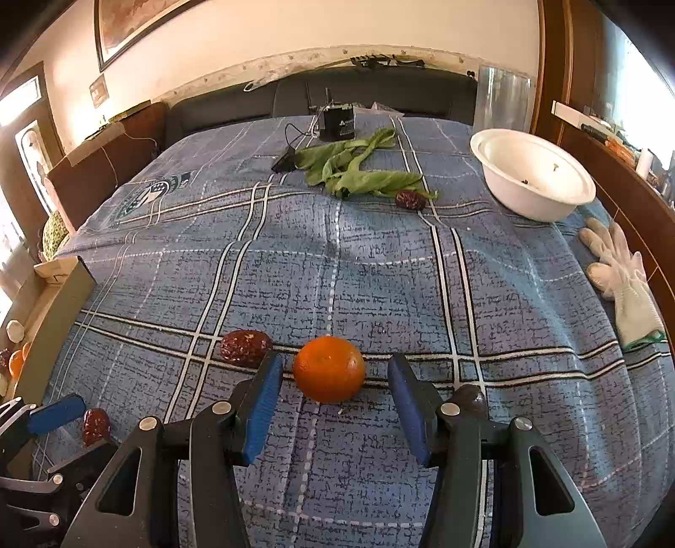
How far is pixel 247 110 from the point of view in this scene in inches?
39.50

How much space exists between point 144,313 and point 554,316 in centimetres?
29.2

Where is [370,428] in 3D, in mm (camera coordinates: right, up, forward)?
(17, -64, 107)

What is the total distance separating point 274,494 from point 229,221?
0.21 meters

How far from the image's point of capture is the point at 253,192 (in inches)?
8.98

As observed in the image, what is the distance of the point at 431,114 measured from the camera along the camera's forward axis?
865 mm

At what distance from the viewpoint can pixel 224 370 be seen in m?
0.13

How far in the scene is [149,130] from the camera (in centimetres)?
107.6

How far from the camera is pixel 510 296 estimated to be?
136mm

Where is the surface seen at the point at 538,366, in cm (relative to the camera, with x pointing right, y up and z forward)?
(11.7, -4.3, 10.8)

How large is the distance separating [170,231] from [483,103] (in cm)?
42.6

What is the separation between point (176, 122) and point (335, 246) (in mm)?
1634

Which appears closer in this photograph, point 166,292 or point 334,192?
point 166,292

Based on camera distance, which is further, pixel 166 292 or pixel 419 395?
pixel 166 292

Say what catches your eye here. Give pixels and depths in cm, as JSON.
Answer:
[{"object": "orange", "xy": [329, 369], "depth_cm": 10.7}]

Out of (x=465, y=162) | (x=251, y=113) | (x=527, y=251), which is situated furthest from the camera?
(x=251, y=113)

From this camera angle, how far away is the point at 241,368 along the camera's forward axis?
0.13m

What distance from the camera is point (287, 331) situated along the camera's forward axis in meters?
0.14
